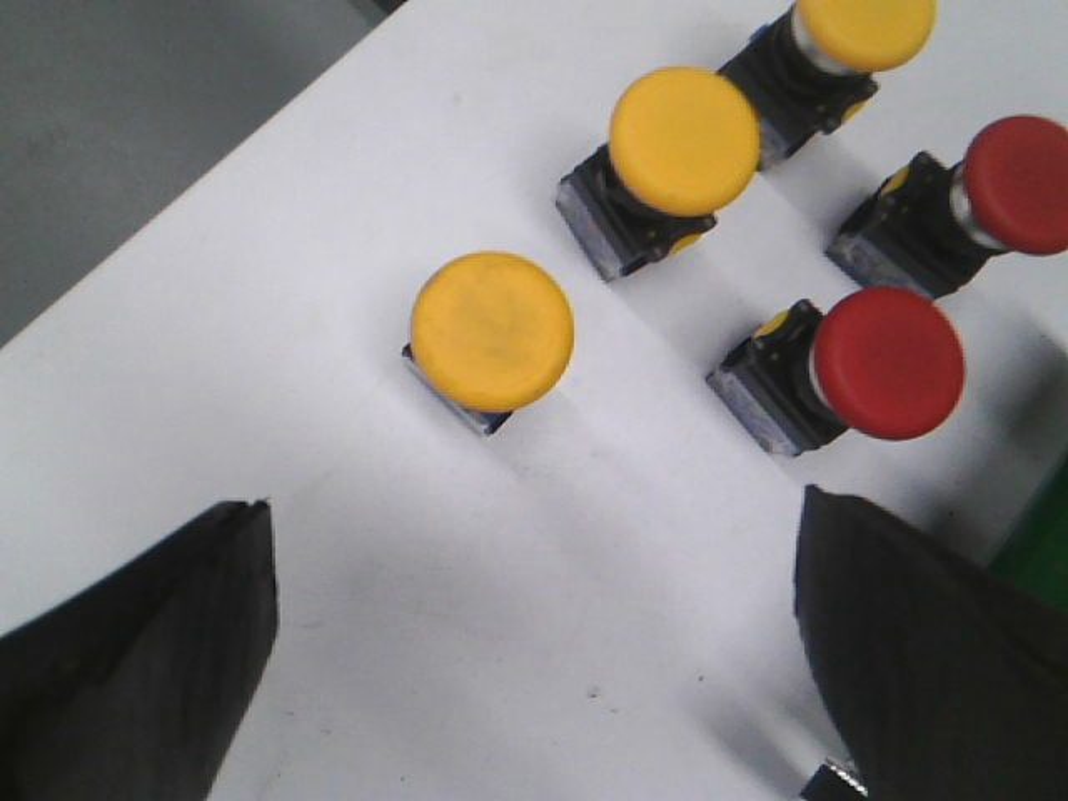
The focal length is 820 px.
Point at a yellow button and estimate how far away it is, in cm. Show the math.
Pixel: (685, 137)
Edge pixels: (609, 141), (758, 141)
Apparent size = 758 − 609 = 149 px
Actual size ≈ 3.7 cm
Distance from the camera = focal length × actual size ÷ apparent size = 820 × 3.7 ÷ 149 = 20.4 cm
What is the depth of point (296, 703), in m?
0.239
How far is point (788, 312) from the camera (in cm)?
23.7
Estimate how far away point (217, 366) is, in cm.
24.8
